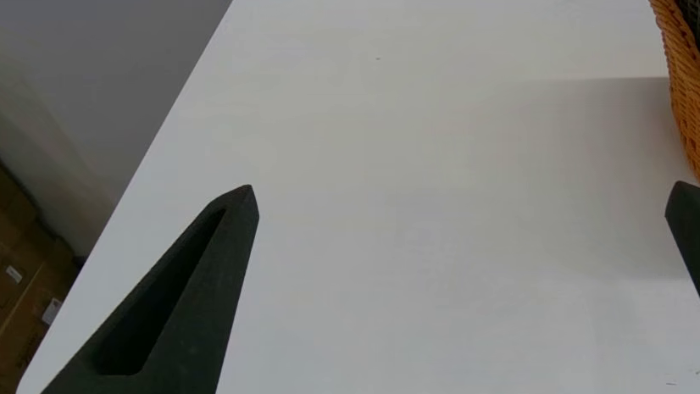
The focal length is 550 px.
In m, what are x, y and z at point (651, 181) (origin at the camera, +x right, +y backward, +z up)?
(0.212, -0.360, 0.011)

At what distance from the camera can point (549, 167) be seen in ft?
1.267

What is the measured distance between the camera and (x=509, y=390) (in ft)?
0.895

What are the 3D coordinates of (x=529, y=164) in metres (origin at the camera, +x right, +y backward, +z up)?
(0.132, -0.391, 0.024)

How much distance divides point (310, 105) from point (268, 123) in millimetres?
40

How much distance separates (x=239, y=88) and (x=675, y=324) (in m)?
0.404

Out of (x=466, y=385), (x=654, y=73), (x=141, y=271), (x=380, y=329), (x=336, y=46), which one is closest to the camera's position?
(x=466, y=385)

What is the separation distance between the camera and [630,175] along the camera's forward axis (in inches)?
14.45

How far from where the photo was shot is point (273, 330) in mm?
327

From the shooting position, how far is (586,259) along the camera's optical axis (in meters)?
0.323

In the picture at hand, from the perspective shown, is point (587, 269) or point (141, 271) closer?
point (587, 269)

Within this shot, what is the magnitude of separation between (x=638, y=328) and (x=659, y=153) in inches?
6.20

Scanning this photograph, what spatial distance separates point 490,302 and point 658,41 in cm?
34.0

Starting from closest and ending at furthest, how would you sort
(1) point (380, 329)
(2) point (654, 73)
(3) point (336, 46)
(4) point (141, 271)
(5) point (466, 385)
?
(5) point (466, 385) < (1) point (380, 329) < (4) point (141, 271) < (2) point (654, 73) < (3) point (336, 46)

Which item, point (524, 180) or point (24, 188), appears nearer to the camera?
point (524, 180)

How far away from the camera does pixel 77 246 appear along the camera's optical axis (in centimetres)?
124.1

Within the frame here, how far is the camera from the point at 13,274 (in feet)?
3.635

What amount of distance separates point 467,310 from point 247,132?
0.249 meters

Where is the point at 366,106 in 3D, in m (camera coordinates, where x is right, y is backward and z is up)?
(0.016, -0.473, 0.077)

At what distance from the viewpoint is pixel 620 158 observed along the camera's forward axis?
1.251 ft

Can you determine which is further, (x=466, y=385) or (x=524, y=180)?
(x=524, y=180)

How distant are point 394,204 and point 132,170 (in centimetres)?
79.6

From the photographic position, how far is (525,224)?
35.1 centimetres
